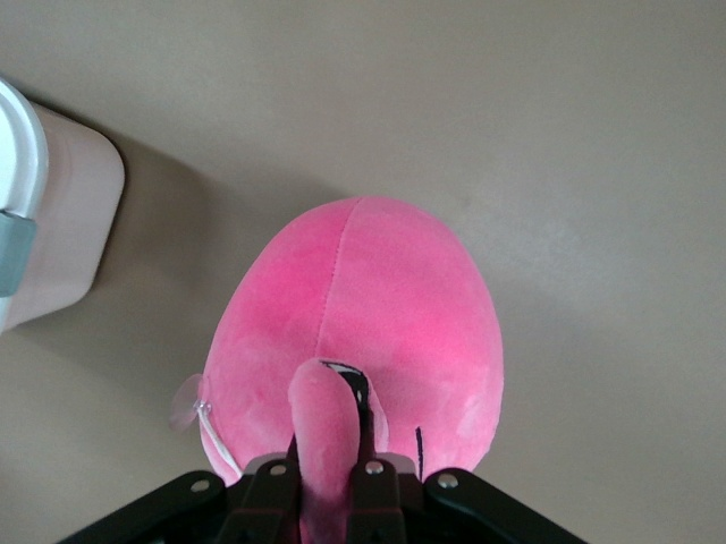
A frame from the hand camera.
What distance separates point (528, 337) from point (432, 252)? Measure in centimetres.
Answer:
around 26.8cm
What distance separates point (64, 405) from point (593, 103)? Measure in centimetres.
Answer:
around 64.7cm
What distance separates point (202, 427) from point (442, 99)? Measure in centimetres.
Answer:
around 35.1cm
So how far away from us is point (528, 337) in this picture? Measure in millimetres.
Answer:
around 428mm
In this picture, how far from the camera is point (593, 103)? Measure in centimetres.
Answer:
around 39.3cm
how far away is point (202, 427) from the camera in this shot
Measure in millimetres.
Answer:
around 179mm
